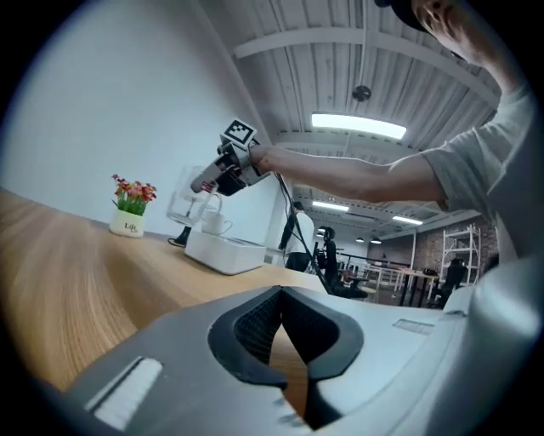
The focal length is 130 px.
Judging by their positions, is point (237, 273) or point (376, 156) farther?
point (376, 156)

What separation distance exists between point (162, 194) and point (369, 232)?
16.768 ft

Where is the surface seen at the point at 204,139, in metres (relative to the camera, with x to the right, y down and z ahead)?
(-0.691, -0.796, 1.071)

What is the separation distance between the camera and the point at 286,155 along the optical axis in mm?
278

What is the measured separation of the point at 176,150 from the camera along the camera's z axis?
0.850 m

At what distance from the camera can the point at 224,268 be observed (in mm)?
306

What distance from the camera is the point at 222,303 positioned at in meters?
0.072

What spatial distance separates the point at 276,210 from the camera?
3.123m

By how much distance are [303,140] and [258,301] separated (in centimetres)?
252.0

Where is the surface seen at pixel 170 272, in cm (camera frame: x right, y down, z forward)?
(-20.9, 11.0, 20.7)

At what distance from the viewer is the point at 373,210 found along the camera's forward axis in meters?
3.561

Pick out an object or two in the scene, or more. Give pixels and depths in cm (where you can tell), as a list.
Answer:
- held glass [183,205]
- white cup [216,224]: 37.9 cm
- tray [226,254]: 31.3 cm

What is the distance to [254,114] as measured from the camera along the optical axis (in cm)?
160.9

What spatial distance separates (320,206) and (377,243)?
7.939 ft

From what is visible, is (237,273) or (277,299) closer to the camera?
(277,299)

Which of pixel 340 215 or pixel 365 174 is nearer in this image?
pixel 365 174

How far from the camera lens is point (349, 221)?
3949 mm

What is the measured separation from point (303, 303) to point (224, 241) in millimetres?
289
